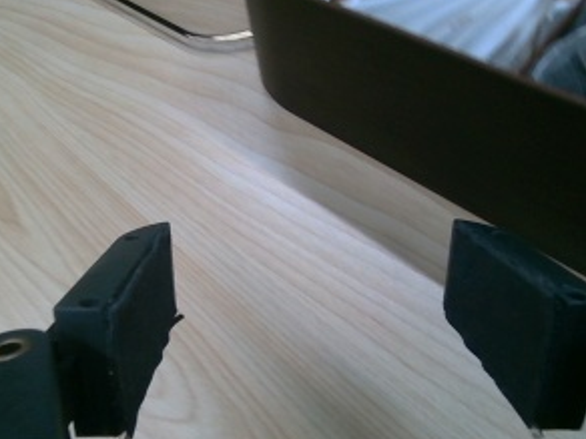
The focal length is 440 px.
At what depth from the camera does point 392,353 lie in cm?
14.3

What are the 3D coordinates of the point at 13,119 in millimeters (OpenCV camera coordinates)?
(-146, -52, 220)

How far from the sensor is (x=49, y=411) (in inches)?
1.96

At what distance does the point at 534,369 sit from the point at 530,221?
8.9 cm

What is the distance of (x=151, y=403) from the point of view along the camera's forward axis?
141 millimetres

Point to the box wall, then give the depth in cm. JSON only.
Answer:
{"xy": [470, 139], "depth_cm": 13.9}

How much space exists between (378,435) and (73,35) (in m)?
0.264

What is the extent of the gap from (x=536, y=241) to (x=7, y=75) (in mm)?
276

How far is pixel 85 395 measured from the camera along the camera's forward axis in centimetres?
6.5

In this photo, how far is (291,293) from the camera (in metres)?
0.157

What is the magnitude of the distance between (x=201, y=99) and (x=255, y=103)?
2.8 centimetres

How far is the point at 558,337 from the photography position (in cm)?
6.8

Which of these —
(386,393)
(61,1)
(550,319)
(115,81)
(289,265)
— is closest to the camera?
(550,319)

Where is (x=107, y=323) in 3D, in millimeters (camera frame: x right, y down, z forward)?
(-27, 15, 63)

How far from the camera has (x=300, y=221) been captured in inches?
6.75

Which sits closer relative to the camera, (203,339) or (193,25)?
(203,339)

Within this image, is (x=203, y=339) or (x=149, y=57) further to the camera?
(x=149, y=57)

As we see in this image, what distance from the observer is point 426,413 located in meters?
0.133
